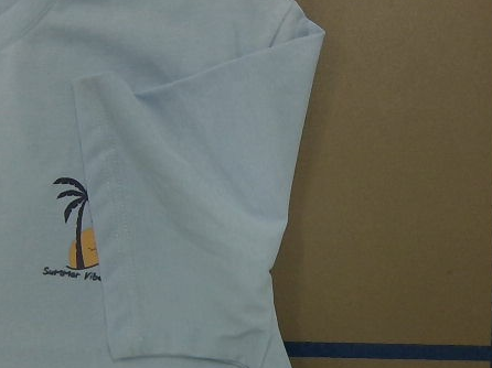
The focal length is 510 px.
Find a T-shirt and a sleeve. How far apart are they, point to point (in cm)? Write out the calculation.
T-shirt: pixel (116, 95), depth ≈ 33.0 cm
Sleeve: pixel (190, 158), depth ≈ 33.0 cm
Gap across the image ≈ 6.3 cm
Depth gap = 33.0 - 33.0 = 0.0 cm
Distance = √(gap across the image² + depth gap²) = √(6.3² + 0.0²) = 6.3 cm
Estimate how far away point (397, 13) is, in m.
0.335
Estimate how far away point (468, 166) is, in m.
0.334
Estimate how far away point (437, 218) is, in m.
0.333
